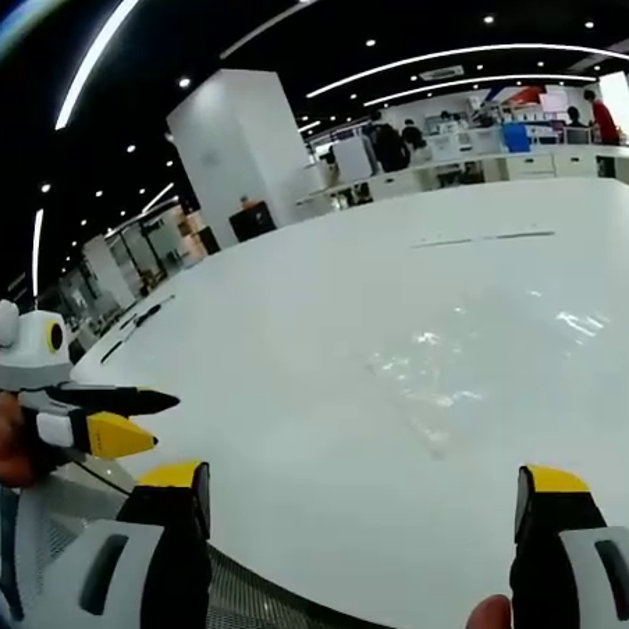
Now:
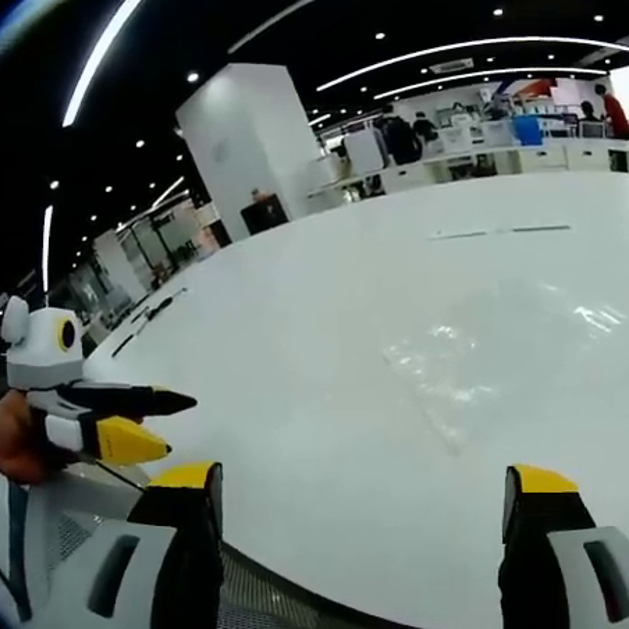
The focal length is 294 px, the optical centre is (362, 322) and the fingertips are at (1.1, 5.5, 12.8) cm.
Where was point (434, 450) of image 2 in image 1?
[419, 454]
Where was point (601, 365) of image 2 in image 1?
[587, 369]
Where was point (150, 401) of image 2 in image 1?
[136, 399]
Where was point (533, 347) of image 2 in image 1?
[517, 352]
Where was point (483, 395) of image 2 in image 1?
[466, 400]
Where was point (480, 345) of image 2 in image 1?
[465, 351]
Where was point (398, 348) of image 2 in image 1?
[382, 354]
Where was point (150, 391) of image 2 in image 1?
[135, 391]
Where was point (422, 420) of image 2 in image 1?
[406, 425]
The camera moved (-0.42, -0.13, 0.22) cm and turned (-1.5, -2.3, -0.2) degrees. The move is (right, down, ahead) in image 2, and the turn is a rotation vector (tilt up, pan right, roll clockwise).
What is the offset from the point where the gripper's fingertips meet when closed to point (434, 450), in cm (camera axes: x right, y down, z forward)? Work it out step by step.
In image 1: (419, 454)
Lens distortion: too large to triangulate
Estimated depth ≈ 20.7 cm
Right of the camera ≈ 5.6 cm
Down from the camera ≈ 9.8 cm
Offset = (right, down, depth) − fingertips = (5.6, 9.8, 20.7) − (1.1, 5.5, 12.8) = (4.5, 4.3, 7.9) cm
Would the fingertips close on that exact spot? no
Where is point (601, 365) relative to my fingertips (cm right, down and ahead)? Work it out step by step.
In image 1: (587, 369)
Lens distortion: too large to triangulate
Estimated depth ≈ 19.9 cm
Right of the camera ≈ 21.6 cm
Down from the camera ≈ 3.8 cm
Offset = (right, down, depth) − fingertips = (21.6, 3.8, 19.9) − (1.1, 5.5, 12.8) = (20.5, -1.7, 7.1) cm
Would the fingertips close on that exact spot? no
